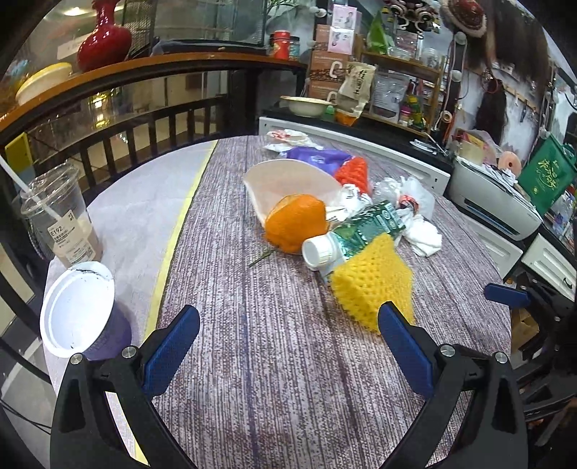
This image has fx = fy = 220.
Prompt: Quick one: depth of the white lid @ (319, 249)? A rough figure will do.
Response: 195 mm

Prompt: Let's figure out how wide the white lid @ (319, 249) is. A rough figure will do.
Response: 34 mm

